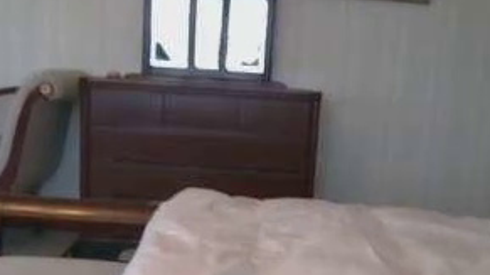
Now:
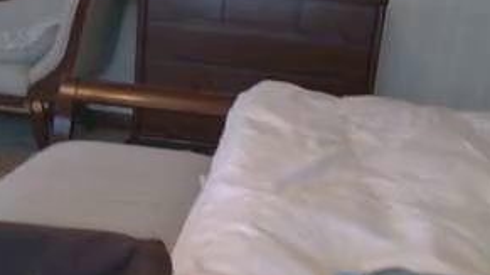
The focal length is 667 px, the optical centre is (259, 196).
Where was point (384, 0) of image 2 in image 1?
[317, 97]
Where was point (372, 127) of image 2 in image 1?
[281, 234]
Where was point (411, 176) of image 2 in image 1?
out of view
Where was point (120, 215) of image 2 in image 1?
out of view
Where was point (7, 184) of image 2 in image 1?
out of view
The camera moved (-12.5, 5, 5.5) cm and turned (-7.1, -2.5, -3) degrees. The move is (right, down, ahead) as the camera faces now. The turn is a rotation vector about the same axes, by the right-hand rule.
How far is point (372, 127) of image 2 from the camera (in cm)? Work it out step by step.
Match in image 1: (281, 234)
Lens distortion: small
Corrected for the turn = (281, 234) rotated by (7.1, 2.5, 3) degrees = (310, 153)
Disparity in x = 310 - 372 = -62 px
Pixels from centre = 310 - 259 = 51 px
Depth = (focal length · move right - pixels from centre · move ahead) / disparity = (667 · (-12.5) - 51 · 5.5) / (-62) = (-8337.5 - 280.5) / (-62) = -8618 / (-62) = 139.0 cm
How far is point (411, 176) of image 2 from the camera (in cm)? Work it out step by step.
Match in image 1: out of view, so can't triangulate
Depth by eye ≈ 103.7 cm
